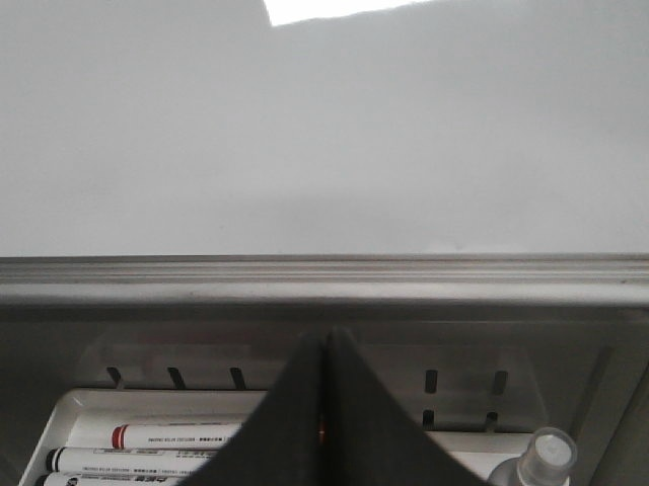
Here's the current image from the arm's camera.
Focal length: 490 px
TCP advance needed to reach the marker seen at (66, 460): 138 mm
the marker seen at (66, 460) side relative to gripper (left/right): Left
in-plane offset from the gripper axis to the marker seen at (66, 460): 156 mm to the left, then 164 mm down
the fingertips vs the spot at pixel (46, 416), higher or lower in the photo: Higher
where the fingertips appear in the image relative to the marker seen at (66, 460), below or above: Above
